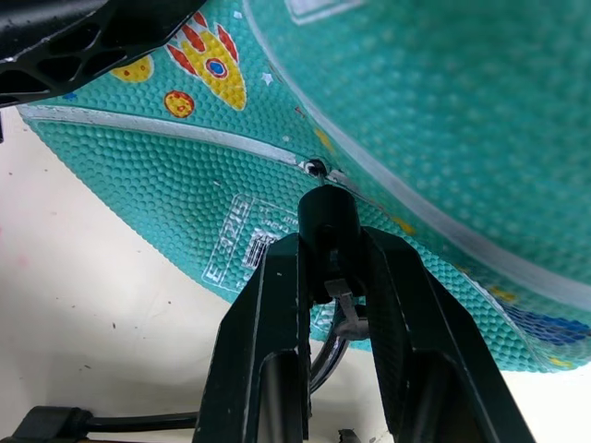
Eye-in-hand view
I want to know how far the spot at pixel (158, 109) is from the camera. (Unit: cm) Estimated at 10.2 cm.
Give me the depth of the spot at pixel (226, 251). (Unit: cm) Somewhere near 12.1 cm.
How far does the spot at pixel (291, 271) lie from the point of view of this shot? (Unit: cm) Depth: 7.7 cm.
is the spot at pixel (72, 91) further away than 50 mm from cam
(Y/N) Y
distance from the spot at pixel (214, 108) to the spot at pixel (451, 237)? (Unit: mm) 74 mm
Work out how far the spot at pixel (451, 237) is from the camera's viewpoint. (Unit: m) About 0.062 m from the camera.
